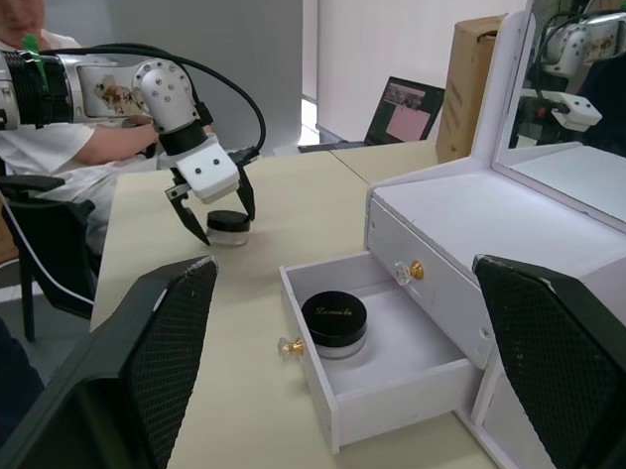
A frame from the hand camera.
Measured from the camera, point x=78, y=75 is thirty-four centimetres away.
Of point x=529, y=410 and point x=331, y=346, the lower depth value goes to point x=529, y=410.
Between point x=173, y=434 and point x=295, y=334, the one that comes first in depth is point x=173, y=434.
